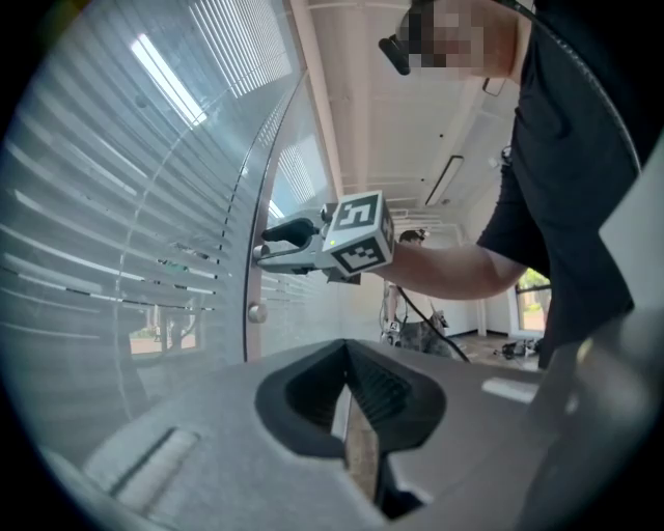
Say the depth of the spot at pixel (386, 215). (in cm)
17.2 cm.
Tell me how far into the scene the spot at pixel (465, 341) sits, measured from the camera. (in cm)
268.5 cm.
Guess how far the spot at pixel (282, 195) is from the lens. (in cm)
40.6 cm.
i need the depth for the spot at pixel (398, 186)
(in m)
2.922 m.
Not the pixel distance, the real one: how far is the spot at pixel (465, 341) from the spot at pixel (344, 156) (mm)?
4498 mm.
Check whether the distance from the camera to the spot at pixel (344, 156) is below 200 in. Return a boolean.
True
